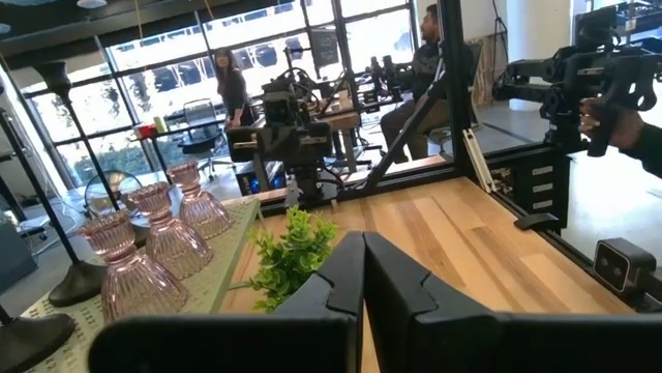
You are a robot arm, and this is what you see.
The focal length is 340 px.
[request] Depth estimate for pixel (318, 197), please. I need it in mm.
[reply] 840 millimeters
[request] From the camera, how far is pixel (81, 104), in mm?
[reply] 4392 millimeters
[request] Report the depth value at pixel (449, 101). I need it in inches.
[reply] 30.5 inches
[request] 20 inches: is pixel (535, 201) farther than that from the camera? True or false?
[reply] true
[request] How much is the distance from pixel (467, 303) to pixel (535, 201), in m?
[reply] 0.924 meters
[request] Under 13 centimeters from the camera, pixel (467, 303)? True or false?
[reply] true
